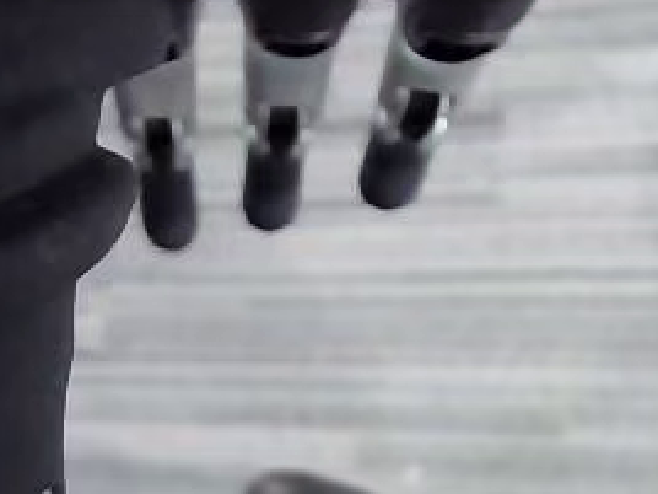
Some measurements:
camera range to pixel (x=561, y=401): 56.8 centimeters.
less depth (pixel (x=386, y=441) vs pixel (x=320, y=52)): Pixel (x=320, y=52).
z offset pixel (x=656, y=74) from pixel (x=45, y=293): 58.7 centimeters.
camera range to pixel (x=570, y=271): 60.0 centimeters.
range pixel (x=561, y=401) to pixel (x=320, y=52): 49.9 centimeters.
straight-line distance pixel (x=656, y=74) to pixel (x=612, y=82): 3.4 centimeters.
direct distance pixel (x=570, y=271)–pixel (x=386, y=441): 19.4 centimeters.
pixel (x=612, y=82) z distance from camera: 64.6 centimeters.
